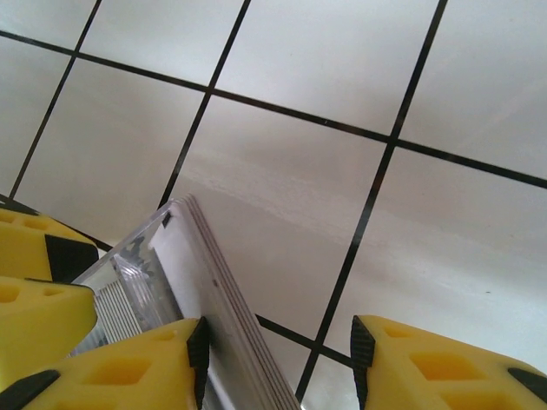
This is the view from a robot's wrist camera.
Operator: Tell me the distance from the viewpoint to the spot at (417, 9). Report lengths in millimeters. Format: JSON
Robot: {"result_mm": 168}
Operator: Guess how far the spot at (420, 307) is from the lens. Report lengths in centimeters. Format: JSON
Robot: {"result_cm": 14.5}
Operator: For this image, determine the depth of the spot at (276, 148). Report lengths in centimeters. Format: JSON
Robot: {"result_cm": 17.3}
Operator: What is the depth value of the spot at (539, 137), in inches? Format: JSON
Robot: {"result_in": 5.8}
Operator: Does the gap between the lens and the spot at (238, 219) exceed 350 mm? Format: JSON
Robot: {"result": false}
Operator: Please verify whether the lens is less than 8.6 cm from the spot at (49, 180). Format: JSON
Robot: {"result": false}
